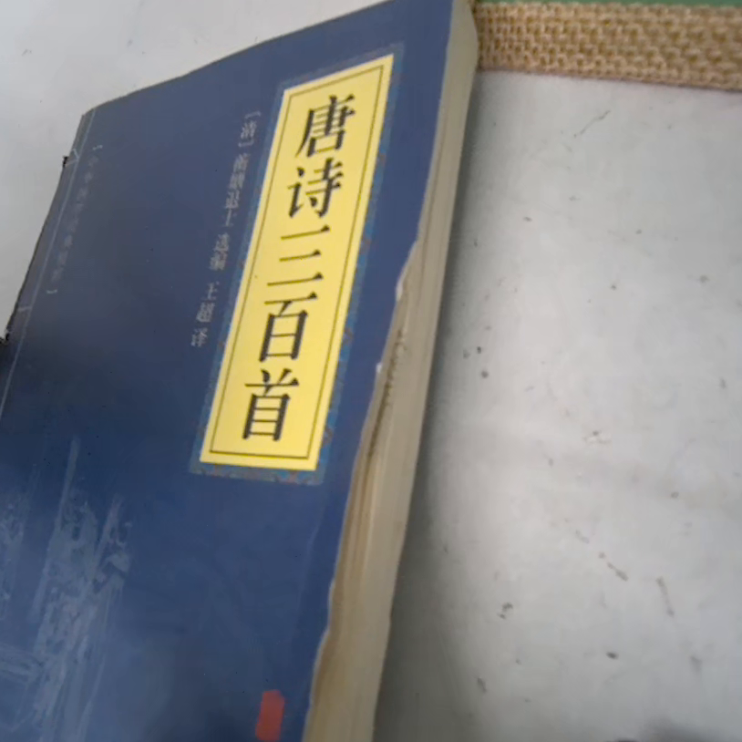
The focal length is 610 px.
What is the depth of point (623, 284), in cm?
11.9
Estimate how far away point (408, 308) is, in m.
0.117
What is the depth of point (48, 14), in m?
0.294
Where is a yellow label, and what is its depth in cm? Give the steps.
Location: (293, 299)
Edges: (257, 467), (339, 72)
Apparent size = sqrt((339 - 257)^2 + (467 - 72)^2) = 403 px
Actual size ≈ 8.9 cm
Distance from the camera = focal length * actual size / apparent size = 610 * 8.9 / 403 = 13.5 cm
